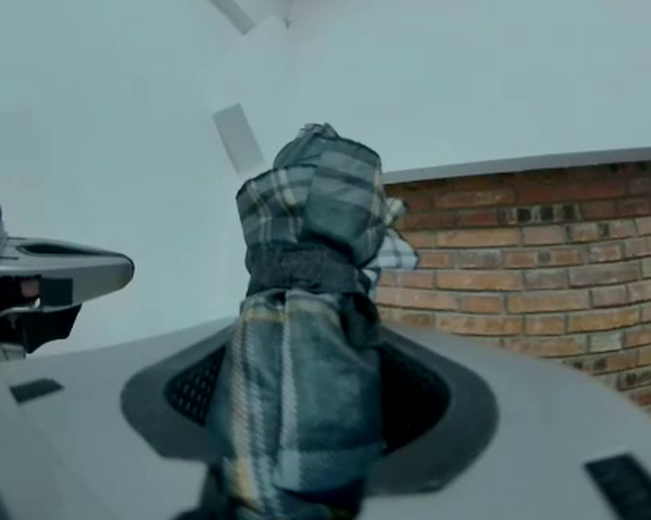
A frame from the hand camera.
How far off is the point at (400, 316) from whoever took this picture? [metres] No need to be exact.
About 0.70 m from the camera.
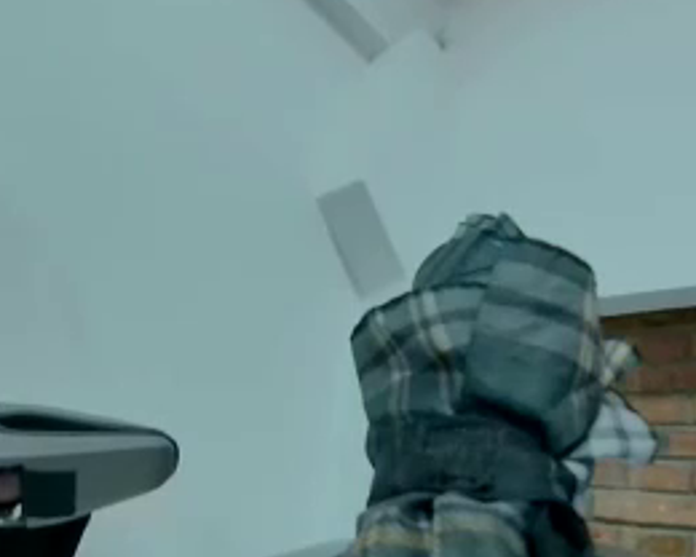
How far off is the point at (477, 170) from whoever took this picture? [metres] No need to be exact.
About 0.86 m from the camera.
